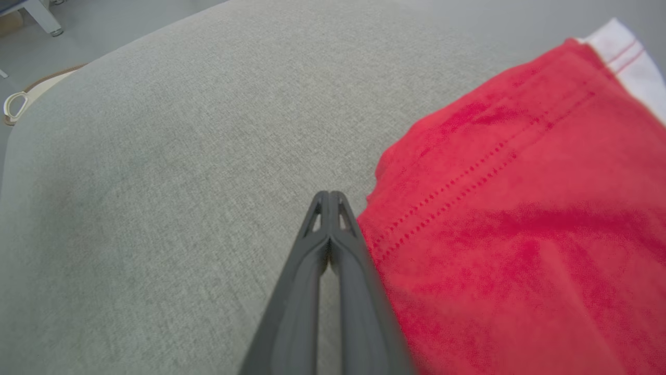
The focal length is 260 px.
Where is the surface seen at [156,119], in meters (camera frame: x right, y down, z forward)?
(-0.139, -0.051, 0.202)

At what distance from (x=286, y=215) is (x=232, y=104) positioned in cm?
11.5

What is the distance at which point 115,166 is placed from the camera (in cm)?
17.9

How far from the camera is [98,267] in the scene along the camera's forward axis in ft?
0.464

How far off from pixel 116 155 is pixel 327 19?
250mm

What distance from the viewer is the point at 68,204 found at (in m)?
0.170

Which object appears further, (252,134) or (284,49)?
(284,49)

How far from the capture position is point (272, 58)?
239 mm

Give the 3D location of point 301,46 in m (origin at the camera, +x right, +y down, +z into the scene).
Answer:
(-0.029, -0.134, 0.249)

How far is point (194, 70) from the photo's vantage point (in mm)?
239

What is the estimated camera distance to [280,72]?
223mm

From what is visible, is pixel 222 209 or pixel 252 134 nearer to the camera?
pixel 222 209

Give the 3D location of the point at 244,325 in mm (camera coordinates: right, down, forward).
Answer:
(-39, 65, 115)

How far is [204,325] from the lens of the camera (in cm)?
11.7

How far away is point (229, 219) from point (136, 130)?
0.413 ft

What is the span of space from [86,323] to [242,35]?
0.281 meters

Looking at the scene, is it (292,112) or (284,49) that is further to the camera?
(284,49)

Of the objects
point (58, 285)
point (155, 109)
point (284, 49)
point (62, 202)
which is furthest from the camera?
point (284, 49)

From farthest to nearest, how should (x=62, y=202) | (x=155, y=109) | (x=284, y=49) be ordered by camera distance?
(x=284, y=49) → (x=155, y=109) → (x=62, y=202)

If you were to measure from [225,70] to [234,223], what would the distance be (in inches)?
6.39

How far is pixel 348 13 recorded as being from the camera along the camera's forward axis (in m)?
0.296

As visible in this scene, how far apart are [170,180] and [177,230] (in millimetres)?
38

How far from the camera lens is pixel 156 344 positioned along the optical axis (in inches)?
4.56
